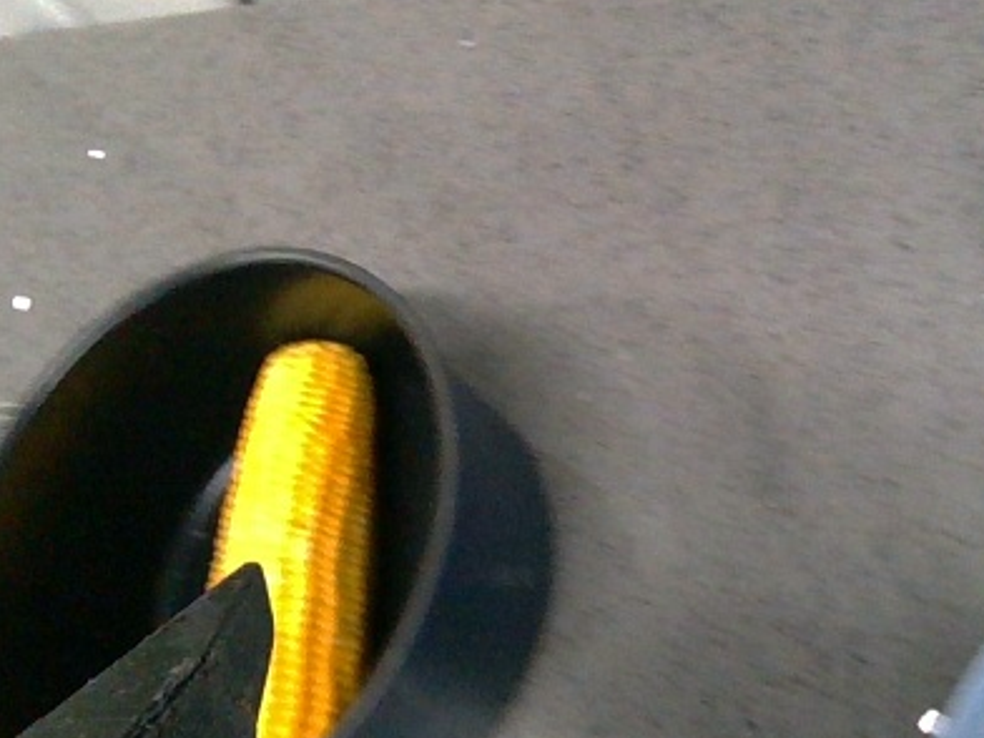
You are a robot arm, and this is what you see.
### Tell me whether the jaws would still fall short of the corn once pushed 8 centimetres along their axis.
Yep

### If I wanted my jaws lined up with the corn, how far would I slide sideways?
Left: 9.8 centimetres

